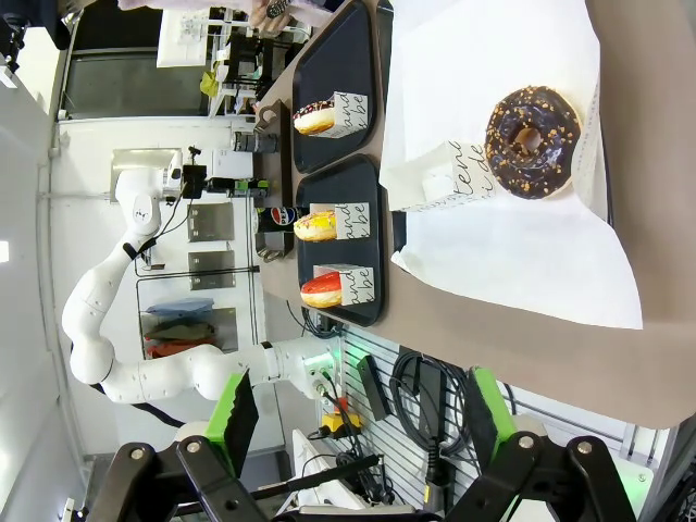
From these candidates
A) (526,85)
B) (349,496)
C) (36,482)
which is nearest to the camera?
(526,85)

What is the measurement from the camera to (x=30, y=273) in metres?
2.73

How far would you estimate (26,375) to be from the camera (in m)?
2.49

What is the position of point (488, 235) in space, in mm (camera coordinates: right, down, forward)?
(136, -35, 350)

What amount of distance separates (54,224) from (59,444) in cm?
211.0

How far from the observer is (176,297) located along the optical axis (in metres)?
3.55

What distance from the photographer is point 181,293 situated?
3559 mm

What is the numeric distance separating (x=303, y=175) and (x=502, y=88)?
20.00 inches

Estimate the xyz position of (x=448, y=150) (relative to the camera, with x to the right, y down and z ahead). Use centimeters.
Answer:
(8.9, -10.3, 31.4)

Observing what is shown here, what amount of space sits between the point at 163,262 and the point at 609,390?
375.3 centimetres

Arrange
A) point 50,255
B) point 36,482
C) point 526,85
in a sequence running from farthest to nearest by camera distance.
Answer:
point 50,255 > point 36,482 > point 526,85

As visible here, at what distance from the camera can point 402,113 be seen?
443 millimetres

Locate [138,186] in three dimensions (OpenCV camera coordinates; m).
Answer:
(-0.497, -0.212, 0.869)

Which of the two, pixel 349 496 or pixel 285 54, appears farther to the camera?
pixel 285 54

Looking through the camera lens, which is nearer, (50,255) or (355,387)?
(355,387)

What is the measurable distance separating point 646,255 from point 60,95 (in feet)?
14.76

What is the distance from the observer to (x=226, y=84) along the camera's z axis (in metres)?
2.67

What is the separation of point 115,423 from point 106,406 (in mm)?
202

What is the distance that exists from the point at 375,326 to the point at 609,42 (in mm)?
475

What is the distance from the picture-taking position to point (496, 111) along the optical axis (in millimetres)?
285

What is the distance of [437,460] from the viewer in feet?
2.02

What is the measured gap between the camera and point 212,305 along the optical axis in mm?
3674

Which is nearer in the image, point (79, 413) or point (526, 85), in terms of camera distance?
point (526, 85)
